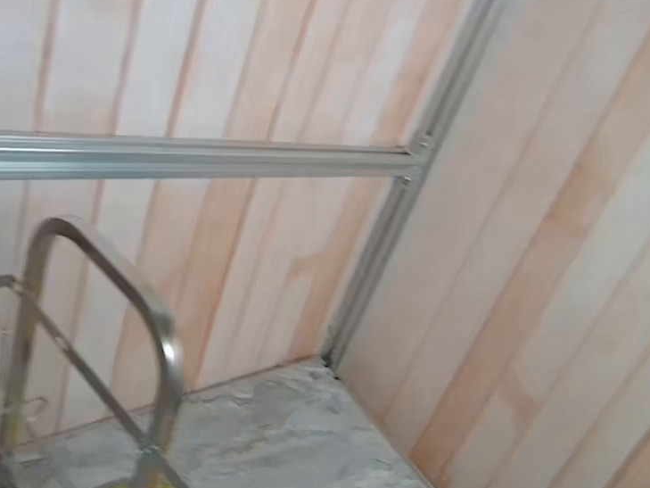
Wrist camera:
pixel column 439, row 133 camera depth (millimeters): 899
pixel column 282, row 277 distance from viewpoint (millimeters): 899
camera depth of pixel column 288, row 430 (millimeters): 899
depth of pixel column 448, row 459 (millimeters): 965
